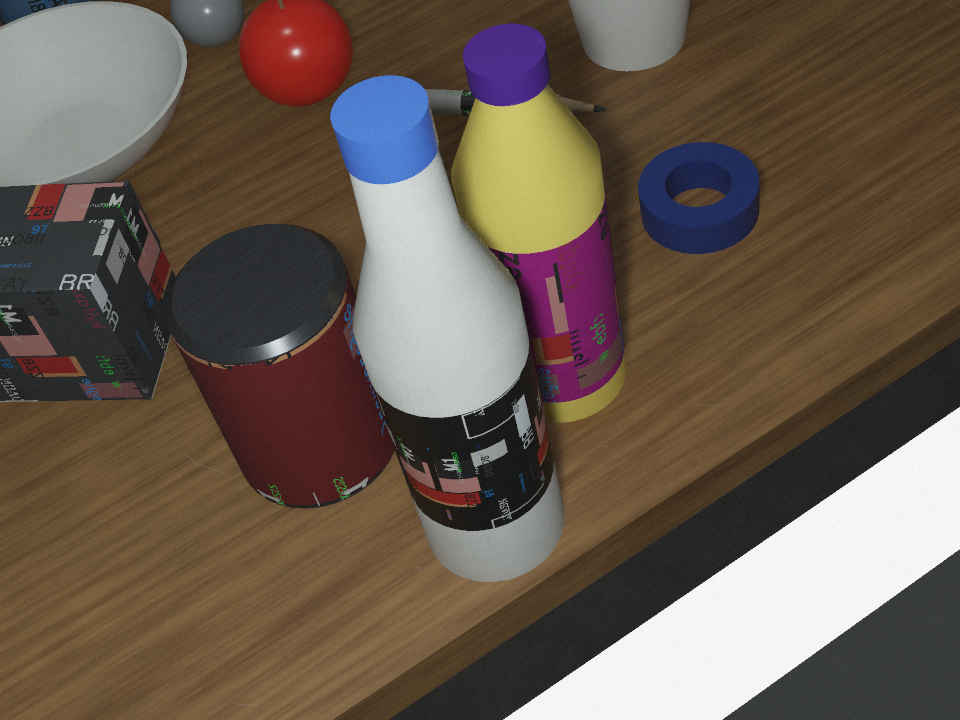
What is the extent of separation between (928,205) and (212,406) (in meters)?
0.35

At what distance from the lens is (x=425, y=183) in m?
0.43

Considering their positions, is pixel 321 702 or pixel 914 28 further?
pixel 914 28

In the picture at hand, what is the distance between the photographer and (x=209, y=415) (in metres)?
0.66

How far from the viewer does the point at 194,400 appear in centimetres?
66.5

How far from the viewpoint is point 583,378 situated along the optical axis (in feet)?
1.97

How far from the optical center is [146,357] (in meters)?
0.66

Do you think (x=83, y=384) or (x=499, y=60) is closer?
(x=499, y=60)

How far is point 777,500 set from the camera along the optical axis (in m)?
1.60

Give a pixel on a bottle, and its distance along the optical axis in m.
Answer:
[542,218], 0.524 m

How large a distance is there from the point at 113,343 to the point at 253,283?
0.12 metres

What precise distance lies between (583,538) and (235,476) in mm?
163

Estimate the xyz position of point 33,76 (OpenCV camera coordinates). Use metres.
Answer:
(-0.262, -0.166, 0.819)

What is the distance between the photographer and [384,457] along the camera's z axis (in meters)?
0.61

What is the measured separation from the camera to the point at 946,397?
1.65 meters

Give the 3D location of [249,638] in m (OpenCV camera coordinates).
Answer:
(-0.096, 0.115, 0.579)

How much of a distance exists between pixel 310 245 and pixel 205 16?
0.994 feet

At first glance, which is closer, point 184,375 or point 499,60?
point 499,60
